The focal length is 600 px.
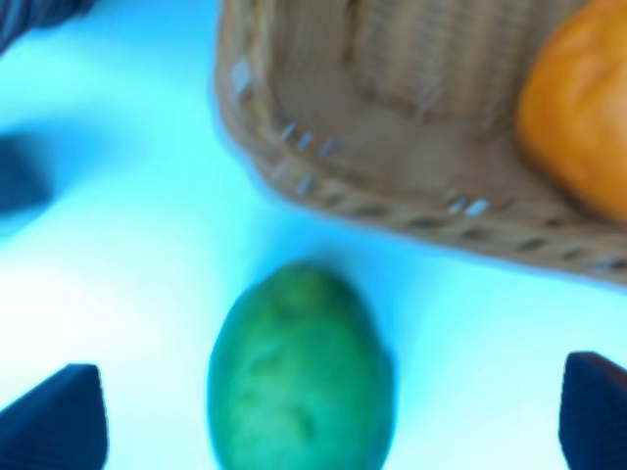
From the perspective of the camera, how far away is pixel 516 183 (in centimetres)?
19.1

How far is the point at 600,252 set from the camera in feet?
0.570

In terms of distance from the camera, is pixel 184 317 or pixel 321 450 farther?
pixel 184 317

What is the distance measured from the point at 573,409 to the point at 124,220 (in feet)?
0.573

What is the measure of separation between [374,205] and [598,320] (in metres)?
0.139

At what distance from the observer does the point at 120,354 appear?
0.242 metres

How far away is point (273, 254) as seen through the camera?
0.790 ft

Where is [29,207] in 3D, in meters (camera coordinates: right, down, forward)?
(-0.107, -0.011, 0.226)

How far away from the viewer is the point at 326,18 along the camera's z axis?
19.9cm

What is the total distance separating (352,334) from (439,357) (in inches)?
2.87

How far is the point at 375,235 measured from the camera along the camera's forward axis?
24.2cm

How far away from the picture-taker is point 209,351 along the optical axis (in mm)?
244

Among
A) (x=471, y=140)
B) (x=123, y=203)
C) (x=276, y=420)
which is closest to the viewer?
(x=276, y=420)

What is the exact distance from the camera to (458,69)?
22.2cm

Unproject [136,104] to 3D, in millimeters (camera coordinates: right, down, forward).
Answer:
(-69, -51, 230)

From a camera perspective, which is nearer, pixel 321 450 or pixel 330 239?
pixel 321 450

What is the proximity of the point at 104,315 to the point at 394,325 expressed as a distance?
0.117m
